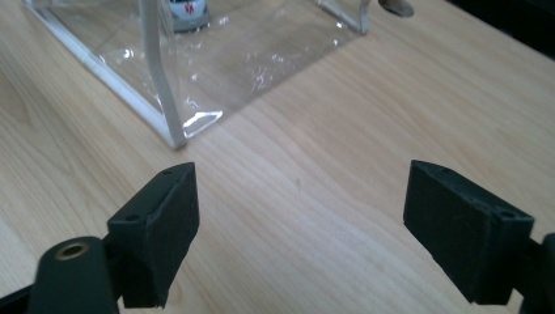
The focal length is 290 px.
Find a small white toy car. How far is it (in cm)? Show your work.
Pixel: (191, 21)
Edge pixels: (173, 15), (208, 15)
Size in the image = 208 − 173 = 35 px
Real size ≈ 3.1 cm
Distance from the camera = focal length × real size / size in the image = 290 × 3.1 / 35 = 25.7 cm
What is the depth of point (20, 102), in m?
0.20
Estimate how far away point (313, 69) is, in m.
0.27
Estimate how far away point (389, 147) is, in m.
0.24
